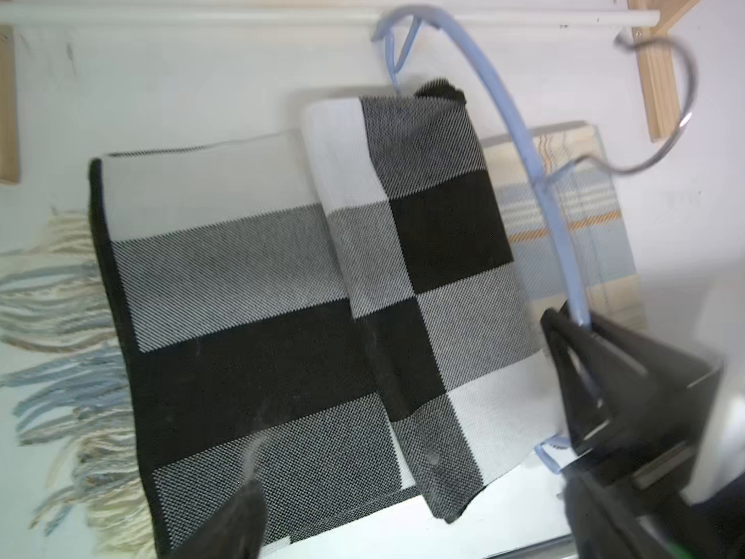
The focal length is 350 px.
| forward fingertip travel left to the plaid scarf @ x=321, y=322 | 17.7 cm |
| the fringe @ x=50, y=298 forward distance from tips along the tool axis | 17.5 cm |
| the plaid scarf @ x=321, y=322 lateral side vs the fingertips | left |
| the fringe @ x=50, y=298 lateral side vs the fingertips | left |
